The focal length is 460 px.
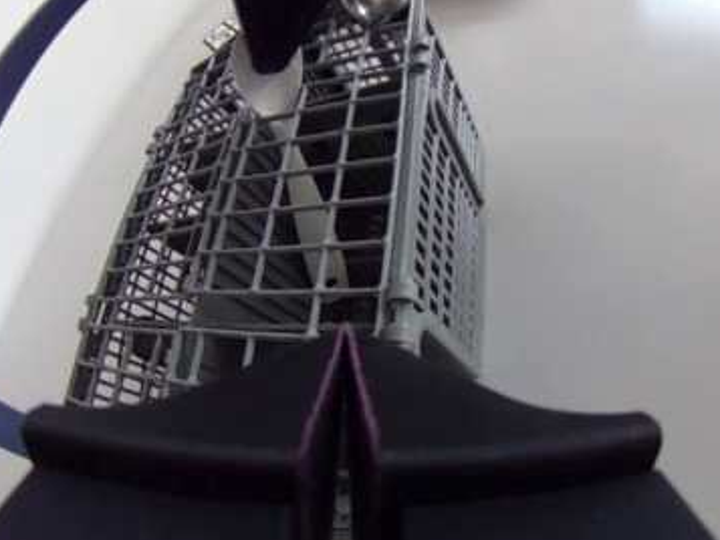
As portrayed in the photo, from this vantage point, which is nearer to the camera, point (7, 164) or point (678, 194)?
point (678, 194)

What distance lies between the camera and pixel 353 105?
0.16 meters

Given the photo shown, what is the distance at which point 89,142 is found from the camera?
1.962ft

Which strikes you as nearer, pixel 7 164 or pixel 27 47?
pixel 27 47

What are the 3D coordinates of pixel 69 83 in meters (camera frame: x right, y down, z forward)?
(-0.438, -0.271, 0.545)

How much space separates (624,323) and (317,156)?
160 millimetres

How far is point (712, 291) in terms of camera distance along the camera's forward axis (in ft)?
0.57

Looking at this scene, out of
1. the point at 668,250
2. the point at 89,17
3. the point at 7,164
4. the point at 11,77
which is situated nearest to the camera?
the point at 11,77

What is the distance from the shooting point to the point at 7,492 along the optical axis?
352mm

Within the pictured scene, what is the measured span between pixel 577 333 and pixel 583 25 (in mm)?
232

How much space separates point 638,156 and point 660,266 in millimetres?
69

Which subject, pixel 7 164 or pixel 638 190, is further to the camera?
pixel 7 164

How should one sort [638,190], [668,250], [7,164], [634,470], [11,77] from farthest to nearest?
[7,164], [638,190], [668,250], [11,77], [634,470]

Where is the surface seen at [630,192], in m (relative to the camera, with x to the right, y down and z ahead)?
(0.147, -0.039, 0.215)

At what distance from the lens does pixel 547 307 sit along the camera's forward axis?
21.4cm

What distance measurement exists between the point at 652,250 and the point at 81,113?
722 millimetres

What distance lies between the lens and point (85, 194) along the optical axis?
1.747 feet

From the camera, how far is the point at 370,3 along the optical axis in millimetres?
168

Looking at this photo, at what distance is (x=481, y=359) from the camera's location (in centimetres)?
21.3

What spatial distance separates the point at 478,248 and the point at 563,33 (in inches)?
7.59

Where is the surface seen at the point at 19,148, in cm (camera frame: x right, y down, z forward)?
(-48.6, -16.1, 50.2)

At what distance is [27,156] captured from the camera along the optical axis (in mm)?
516
